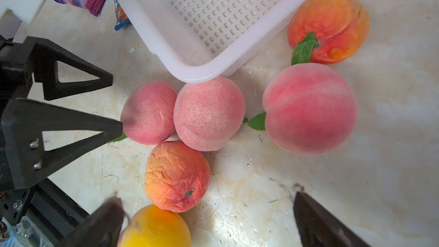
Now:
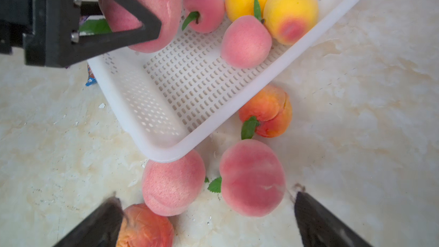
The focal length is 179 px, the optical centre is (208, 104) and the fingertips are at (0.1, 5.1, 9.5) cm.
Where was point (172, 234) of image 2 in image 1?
[209, 172]
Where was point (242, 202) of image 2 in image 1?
[296, 134]
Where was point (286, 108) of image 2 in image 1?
[363, 17]
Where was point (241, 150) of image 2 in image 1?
[294, 72]
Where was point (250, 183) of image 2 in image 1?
[309, 108]
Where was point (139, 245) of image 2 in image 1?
[174, 175]
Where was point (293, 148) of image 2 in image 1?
[363, 80]
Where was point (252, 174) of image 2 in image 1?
[311, 98]
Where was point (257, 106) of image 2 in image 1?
[318, 17]
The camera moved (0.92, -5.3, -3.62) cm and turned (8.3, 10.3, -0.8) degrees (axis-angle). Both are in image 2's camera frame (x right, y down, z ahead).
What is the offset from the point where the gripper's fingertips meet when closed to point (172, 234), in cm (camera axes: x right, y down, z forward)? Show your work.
In image 1: (209, 172)
Lens distortion: small, but non-square pixels can throw off triangulation
Depth ≈ 22.8 cm
Right of the camera ≈ -4.5 cm
Down from the camera ≈ 15.6 cm
From the fingertips = (right, down, depth) − fingertips = (-4.5, 15.6, 22.8) − (0.1, 5.1, 9.5) = (-4.6, 10.5, 13.3) cm
Between the fingers? no
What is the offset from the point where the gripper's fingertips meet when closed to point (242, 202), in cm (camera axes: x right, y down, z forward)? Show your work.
In image 1: (296, 134)
Lens distortion: small, but non-square pixels can throw off triangulation
Depth ≈ 19.8 cm
Right of the camera ≈ 3.8 cm
Down from the camera ≈ 10.2 cm
From the fingertips = (right, down, depth) − fingertips = (3.8, 10.2, 19.8) − (0.1, 5.1, 9.5) = (3.7, 5.1, 10.3) cm
Between the fingers? no
